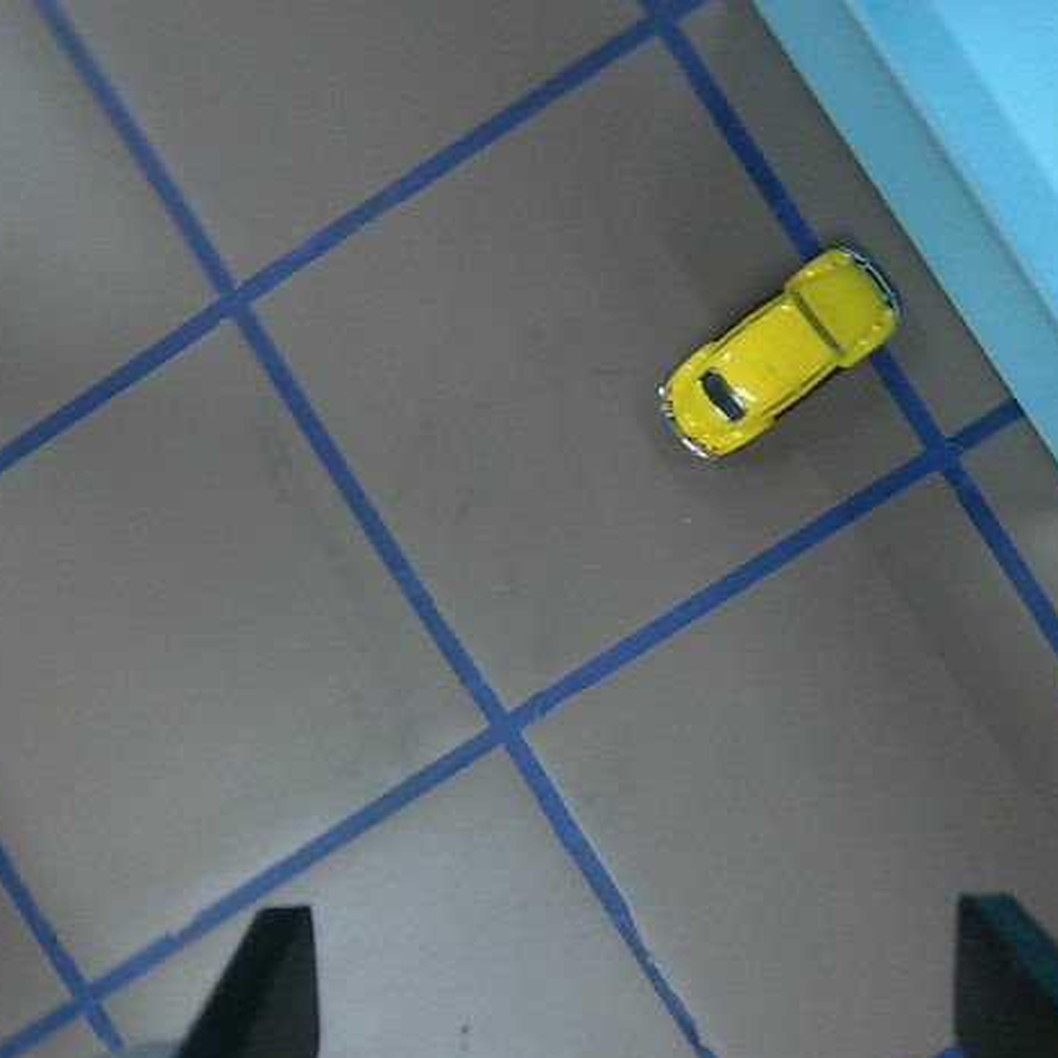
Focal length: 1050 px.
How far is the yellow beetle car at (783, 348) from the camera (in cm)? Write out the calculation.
Real span ≈ 11.6 cm
Opposite edges: (676, 430), (882, 275)
Span in pixels = √((882 − 676)² + (430 − 275)²) = 258 px
Distance from the camera = focal length × real span / span in pixels = 1050 × 11.6 / 258 = 47.2 cm
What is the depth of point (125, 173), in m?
0.500
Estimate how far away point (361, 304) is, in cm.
49.6
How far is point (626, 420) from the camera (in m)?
0.492
